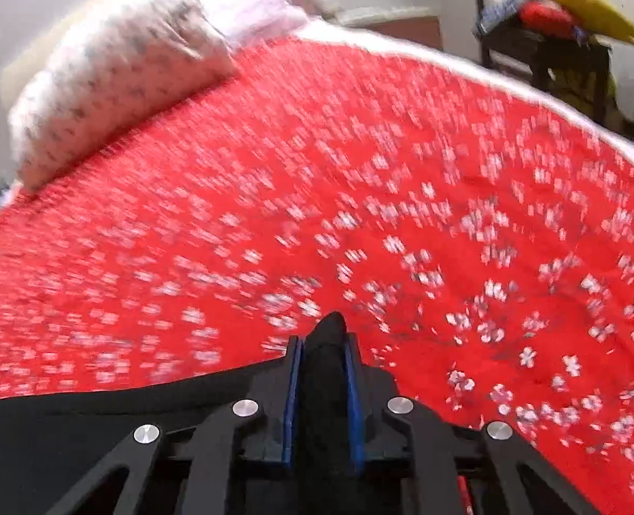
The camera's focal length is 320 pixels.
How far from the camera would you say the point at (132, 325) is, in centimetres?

Looks like 19 centimetres.

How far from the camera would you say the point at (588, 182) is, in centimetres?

Looks like 15 centimetres.

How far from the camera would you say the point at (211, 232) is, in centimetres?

Looks like 23 centimetres.

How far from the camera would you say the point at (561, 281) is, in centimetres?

Looks like 12 centimetres.

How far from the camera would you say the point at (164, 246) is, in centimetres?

Looks like 24 centimetres.

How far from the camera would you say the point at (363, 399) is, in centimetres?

Looks like 8 centimetres.

